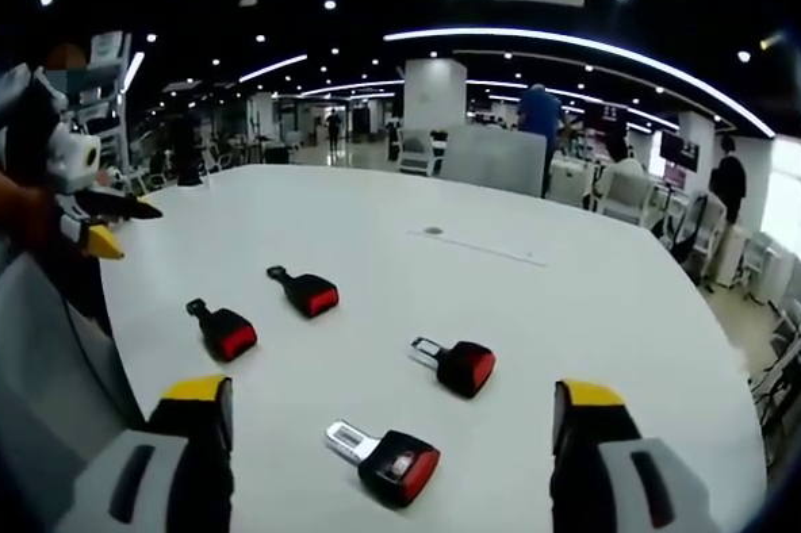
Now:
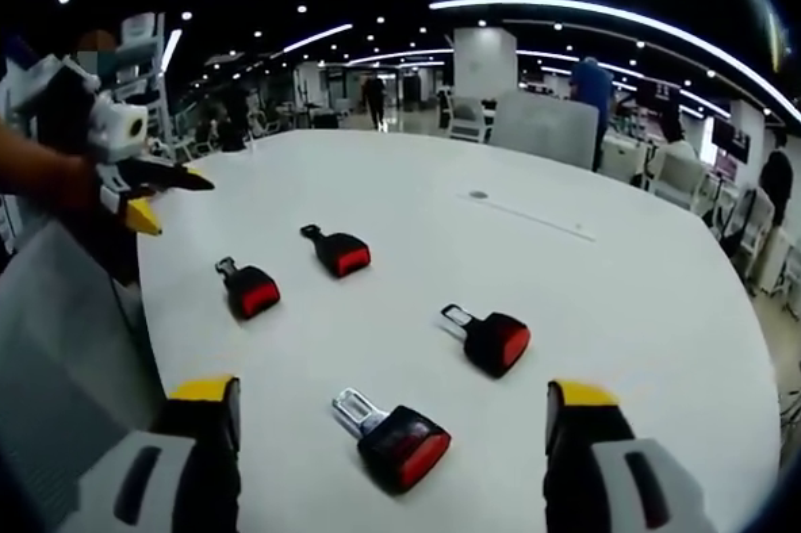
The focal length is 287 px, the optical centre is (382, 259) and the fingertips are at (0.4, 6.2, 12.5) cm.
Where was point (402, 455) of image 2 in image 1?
[400, 472]
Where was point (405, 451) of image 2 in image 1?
[402, 469]
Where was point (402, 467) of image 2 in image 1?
[403, 483]
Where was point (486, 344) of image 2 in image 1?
[456, 370]
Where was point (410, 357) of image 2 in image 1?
[389, 387]
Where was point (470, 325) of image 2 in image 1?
[439, 354]
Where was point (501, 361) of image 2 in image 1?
[472, 384]
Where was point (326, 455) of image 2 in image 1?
[326, 482]
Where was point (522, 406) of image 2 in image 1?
[496, 421]
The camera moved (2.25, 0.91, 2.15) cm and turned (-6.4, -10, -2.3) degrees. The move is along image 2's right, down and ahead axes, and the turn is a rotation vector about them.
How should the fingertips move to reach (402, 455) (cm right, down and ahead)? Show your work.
In image 1: (400, 472)
Lens distortion: significant, but it mostly cancels in the depth
Corrected for the turn = (400, 472) rotated by (6.4, 10, 2.3) degrees = (441, 431)
Parallax in x = 441 - 402 = 39 px
Pixels from centre = 441 - 382 = 59 px
Depth = (focal length * move right - pixels from centre * move ahead) / parallax = (287 * 2.25 - 59 * 2.15) / 39 = (645.75 - 126.85) / 39 = 518.9 / 39 = 13.3 cm
Right of the camera ≈ 1.1 cm
Down from the camera ≈ 10.9 cm
From the fingertips = (right, down, depth) - fingertips = (1.1, 10.9, 13.3) - (0.4, 6.2, 12.5) = (0.7, 4.7, 0.8) cm
Between the fingers? no
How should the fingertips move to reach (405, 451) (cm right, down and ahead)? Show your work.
In image 1: (402, 469)
Lens distortion: significant, but it mostly cancels in the depth
Corrected for the turn = (402, 469) rotated by (6.4, 10, 2.3) degrees = (443, 429)
Parallax in x = 443 - 405 = 38 px
Pixels from centre = 443 - 382 = 61 px
Depth = (focal length * move right - pixels from centre * move ahead) / parallax = (287 * 2.25 - 61 * 2.15) / 38 = (645.75 - 131.15) / 38 = 514.6 / 38 = 13.5 cm
Right of the camera ≈ 1.3 cm
Down from the camera ≈ 10.8 cm
From the fingertips = (right, down, depth) - fingertips = (1.3, 10.8, 13.5) - (0.4, 6.2, 12.5) = (0.9, 4.6, 1.0) cm
Between the fingers? no
